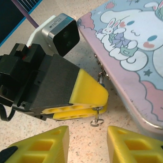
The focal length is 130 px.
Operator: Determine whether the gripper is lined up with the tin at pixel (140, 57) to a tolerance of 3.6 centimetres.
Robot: No
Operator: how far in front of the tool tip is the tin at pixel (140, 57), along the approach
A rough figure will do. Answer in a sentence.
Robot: Projected onto the approach axis, the distance from the fingertips to the tin at pixel (140, 57) comes to 4 centimetres.
